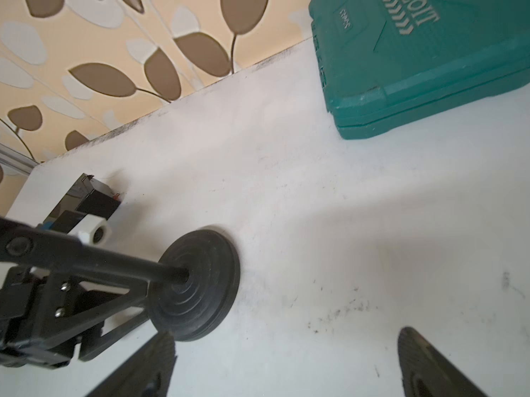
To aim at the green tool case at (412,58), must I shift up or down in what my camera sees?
up
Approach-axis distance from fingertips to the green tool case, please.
0.187 metres
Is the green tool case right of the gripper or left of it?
right
